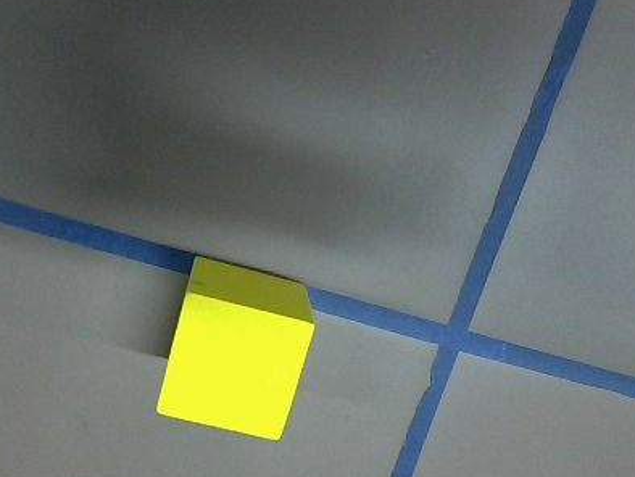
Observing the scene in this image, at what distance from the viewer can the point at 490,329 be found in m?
0.337

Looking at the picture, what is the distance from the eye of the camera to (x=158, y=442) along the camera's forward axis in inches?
13.13

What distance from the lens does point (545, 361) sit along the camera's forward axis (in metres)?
0.344

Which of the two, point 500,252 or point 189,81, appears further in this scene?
point 500,252

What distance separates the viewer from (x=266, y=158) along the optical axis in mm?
309

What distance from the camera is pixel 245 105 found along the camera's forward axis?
0.303 metres

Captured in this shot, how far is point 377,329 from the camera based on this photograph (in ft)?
1.089

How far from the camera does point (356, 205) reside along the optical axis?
12.52 inches

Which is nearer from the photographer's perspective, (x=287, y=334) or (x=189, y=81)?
(x=287, y=334)

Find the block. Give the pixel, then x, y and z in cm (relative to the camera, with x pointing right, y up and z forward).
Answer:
[236,347], at (-3.0, -4.0, 27.3)

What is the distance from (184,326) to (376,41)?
13.6 centimetres

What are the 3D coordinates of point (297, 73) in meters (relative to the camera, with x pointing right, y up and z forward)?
(-0.008, 0.066, 0.303)

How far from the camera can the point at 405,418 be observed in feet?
1.127

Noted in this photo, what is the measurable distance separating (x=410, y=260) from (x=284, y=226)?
0.187 ft

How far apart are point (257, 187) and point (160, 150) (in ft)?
0.138

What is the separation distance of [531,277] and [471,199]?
4.6cm

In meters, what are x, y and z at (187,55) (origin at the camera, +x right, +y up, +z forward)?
(-0.051, 0.072, 0.297)

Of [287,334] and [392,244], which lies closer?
[287,334]
